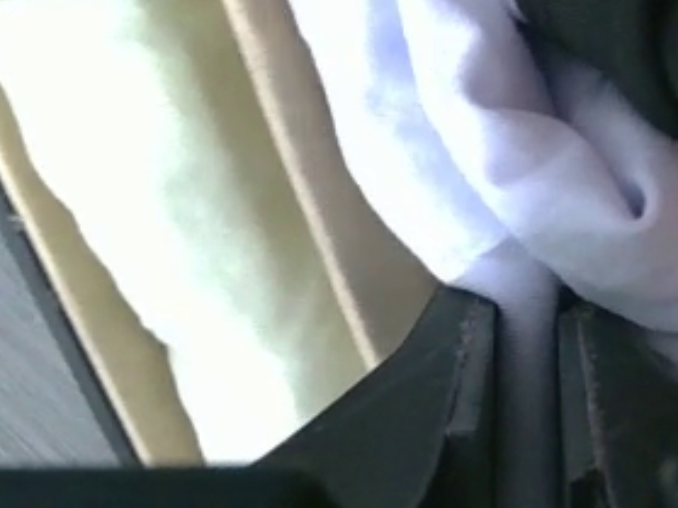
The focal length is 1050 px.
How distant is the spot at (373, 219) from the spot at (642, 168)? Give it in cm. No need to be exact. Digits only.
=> 4
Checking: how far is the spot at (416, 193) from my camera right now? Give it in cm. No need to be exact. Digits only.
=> 12
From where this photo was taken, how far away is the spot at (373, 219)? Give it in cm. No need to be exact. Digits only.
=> 14
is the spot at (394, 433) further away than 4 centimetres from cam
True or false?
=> true
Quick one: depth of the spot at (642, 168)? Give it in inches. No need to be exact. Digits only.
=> 4
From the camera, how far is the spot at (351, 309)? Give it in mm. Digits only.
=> 144
